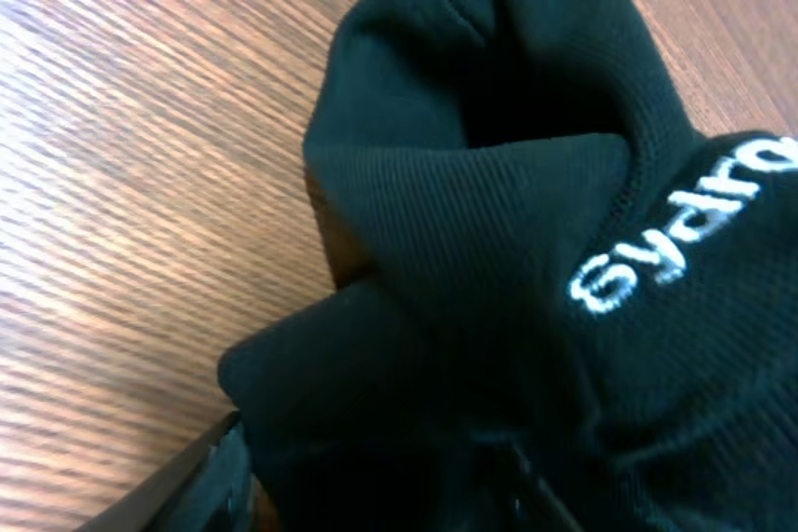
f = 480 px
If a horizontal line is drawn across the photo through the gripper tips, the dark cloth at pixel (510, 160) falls above it.
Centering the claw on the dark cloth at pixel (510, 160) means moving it 2 cm to the right and 5 cm up.
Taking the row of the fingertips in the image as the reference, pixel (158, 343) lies above it.
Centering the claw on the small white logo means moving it 4 cm to the right and 3 cm up.
